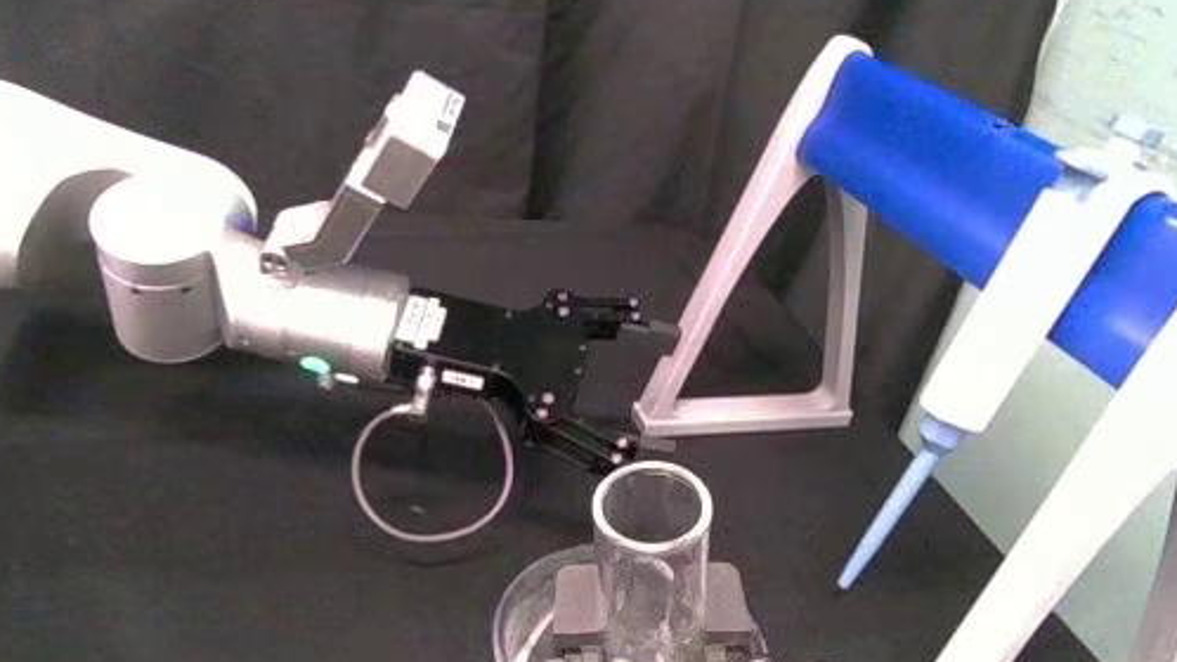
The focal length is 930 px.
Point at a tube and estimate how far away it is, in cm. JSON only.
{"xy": [651, 502], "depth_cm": 15.5}
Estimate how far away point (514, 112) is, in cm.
87.9
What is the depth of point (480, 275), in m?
0.82
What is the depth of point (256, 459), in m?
0.55
